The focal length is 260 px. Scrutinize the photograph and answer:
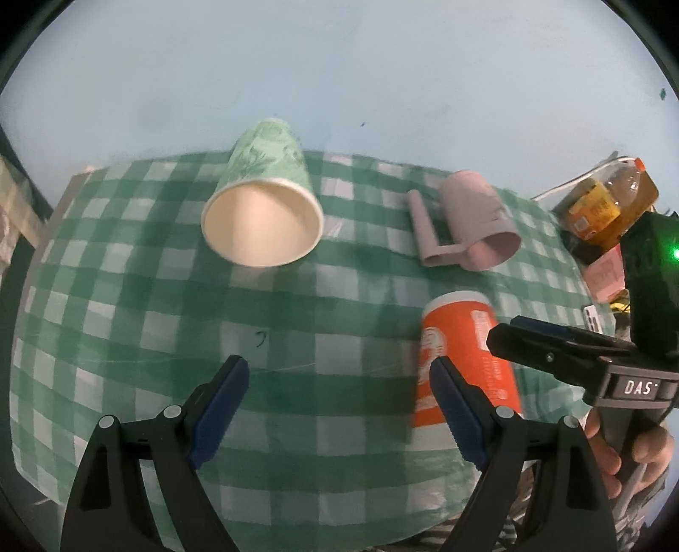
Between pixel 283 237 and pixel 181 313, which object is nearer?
pixel 181 313

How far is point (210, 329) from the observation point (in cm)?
17.2

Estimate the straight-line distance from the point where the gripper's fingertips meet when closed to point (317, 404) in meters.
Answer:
0.062

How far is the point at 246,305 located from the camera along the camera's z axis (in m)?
0.187

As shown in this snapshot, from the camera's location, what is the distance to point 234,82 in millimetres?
186

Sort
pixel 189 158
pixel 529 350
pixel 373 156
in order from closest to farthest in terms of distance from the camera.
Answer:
pixel 529 350
pixel 189 158
pixel 373 156

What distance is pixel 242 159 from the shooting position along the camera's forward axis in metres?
0.157

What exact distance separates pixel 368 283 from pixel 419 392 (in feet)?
0.333

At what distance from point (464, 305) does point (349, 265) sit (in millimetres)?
102

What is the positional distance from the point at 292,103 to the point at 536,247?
40.1cm

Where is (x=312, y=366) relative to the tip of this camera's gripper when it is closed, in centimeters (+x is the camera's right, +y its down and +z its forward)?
(-1.8, 2.2, 4.9)

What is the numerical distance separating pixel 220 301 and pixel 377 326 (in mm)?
124

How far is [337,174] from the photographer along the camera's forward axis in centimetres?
27.5

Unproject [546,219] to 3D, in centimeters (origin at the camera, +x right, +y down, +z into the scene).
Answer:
(40.7, -13.0, 37.4)

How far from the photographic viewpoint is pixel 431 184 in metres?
0.312

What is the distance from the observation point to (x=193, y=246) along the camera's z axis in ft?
0.645

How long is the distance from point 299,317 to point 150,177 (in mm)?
233

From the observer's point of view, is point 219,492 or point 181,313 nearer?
point 219,492

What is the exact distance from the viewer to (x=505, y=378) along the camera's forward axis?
0.126 m

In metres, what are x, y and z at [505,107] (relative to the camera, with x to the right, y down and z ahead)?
(0.215, -0.228, 0.222)

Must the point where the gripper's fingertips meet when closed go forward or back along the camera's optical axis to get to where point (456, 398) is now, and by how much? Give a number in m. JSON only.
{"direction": "back", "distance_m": 0.050}

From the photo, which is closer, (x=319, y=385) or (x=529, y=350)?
(x=529, y=350)

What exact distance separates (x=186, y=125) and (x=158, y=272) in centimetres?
17.5

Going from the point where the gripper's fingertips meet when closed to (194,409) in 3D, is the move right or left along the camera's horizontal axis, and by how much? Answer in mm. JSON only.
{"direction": "left", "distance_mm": 46}

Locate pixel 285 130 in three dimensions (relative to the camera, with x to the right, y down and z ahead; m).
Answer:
(-0.047, -0.141, 0.202)

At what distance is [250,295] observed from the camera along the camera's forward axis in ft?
0.628

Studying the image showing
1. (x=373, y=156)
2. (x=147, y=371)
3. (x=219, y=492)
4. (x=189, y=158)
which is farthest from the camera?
(x=373, y=156)
